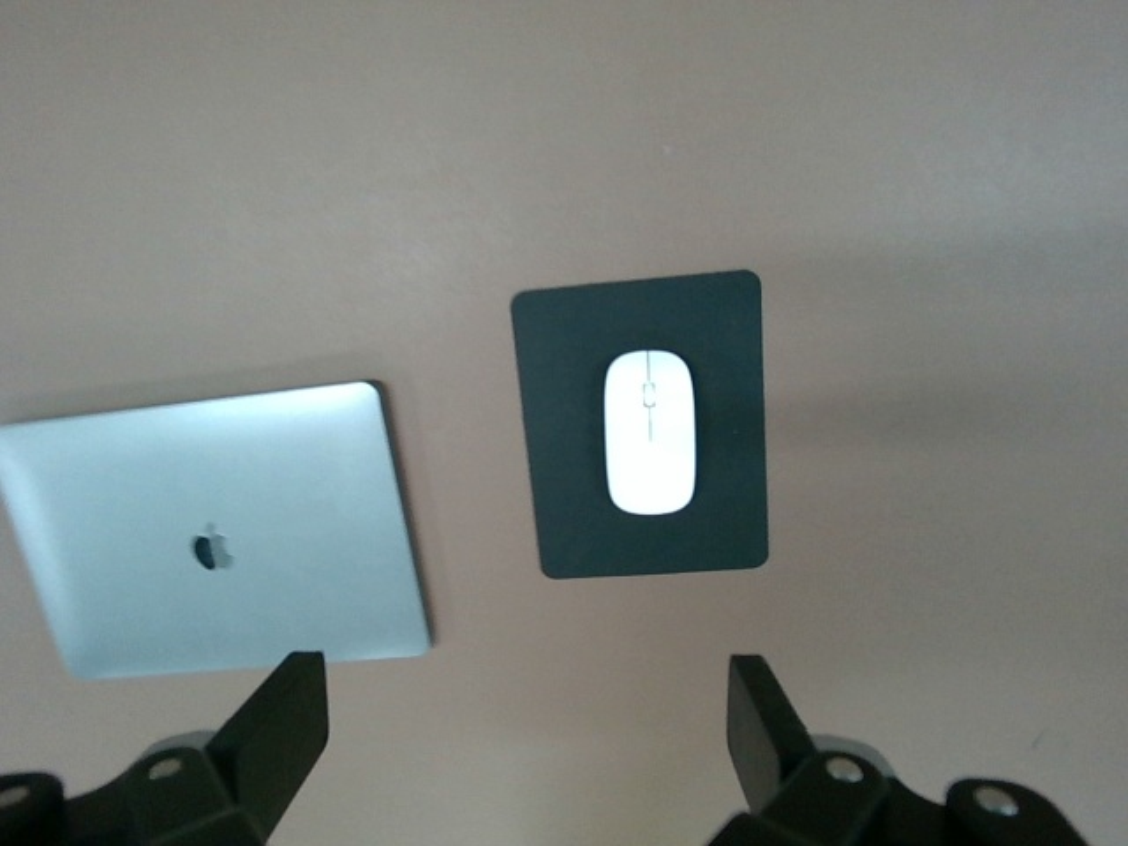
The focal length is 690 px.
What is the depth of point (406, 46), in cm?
42.1
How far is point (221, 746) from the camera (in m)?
0.118
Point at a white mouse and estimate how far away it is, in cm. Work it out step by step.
Position in the image: (647, 388)
Endpoints: (650, 351), (650, 513)
Apparent size = 513 - 351 = 162 px
Real size ≈ 11.0 cm
Distance from the camera = focal length · real size / apparent size = 690 · 11.0 / 162 = 46.9 cm
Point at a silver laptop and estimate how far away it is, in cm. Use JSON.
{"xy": [214, 533], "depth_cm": 50.4}
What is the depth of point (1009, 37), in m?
0.397
